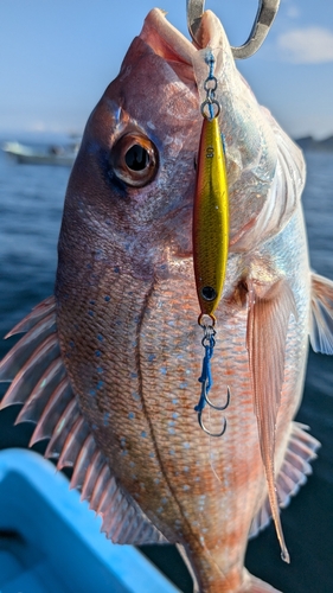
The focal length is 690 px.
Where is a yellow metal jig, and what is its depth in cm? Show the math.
Position in the image: (211, 235)
Edges: (207, 50), (211, 434)
Apparent size = sqrt((211 - 207)**2 + (434 - 50)**2) = 384 px
Real size ~ 14.5 cm
Depth = focal length * real size / apparent size = 690 * 14.5 / 384 = 26.1 cm
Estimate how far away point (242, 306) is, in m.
0.33
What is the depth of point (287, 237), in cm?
33.8
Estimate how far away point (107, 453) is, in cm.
38.6
